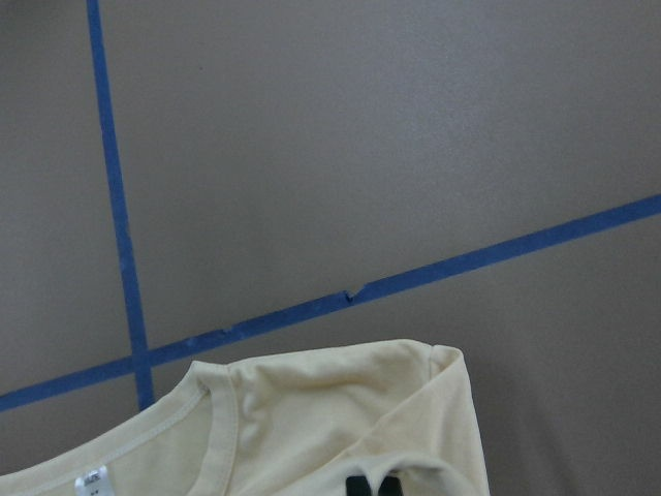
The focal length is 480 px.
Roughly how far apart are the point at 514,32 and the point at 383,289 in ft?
0.58

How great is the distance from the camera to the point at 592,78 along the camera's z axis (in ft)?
0.89

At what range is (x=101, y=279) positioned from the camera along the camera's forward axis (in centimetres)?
28.6

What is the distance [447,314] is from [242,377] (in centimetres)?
11.0

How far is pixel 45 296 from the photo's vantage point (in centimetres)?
28.9

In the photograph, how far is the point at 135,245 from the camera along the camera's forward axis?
0.948ft

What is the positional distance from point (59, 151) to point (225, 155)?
0.390 feet

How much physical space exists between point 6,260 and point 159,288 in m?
0.11

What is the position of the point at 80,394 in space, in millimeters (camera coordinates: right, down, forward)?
(-141, 83, 267)

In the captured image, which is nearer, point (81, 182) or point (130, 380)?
point (130, 380)

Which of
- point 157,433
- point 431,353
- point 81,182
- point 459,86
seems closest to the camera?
point 431,353

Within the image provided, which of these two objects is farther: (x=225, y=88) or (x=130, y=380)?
(x=225, y=88)

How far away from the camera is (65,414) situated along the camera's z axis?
0.868 ft

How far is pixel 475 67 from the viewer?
285 mm

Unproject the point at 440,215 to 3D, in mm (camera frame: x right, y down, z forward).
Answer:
(60, -17, 263)

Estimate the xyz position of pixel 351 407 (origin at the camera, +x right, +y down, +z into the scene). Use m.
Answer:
(0.010, 0.077, 0.229)

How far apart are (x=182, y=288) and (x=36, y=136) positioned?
0.16 metres

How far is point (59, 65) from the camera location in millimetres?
342

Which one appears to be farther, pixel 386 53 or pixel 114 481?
pixel 386 53

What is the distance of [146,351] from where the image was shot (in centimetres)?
26.8

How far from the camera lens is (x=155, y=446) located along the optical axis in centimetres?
24.4

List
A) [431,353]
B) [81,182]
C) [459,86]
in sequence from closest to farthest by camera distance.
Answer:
[431,353] → [459,86] → [81,182]
